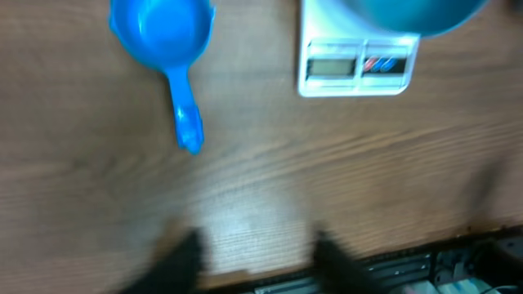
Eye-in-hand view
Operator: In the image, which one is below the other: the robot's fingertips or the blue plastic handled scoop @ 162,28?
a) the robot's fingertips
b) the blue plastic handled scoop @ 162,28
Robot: a)
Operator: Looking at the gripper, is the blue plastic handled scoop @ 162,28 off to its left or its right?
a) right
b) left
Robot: b)
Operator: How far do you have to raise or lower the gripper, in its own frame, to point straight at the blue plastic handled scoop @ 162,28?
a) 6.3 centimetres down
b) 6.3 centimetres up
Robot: b)
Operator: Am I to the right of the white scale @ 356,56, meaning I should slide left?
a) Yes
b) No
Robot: b)
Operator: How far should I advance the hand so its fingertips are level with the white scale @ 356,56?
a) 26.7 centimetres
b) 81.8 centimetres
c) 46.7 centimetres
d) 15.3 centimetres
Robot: a)
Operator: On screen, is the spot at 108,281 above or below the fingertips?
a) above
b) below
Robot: b)
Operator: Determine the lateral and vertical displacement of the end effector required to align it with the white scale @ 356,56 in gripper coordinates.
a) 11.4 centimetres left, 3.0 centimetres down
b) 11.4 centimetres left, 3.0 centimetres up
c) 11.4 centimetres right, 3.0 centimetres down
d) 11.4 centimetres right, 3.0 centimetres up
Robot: d)
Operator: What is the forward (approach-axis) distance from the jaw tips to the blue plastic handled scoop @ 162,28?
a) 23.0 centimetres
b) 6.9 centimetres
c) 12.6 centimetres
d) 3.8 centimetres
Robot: a)
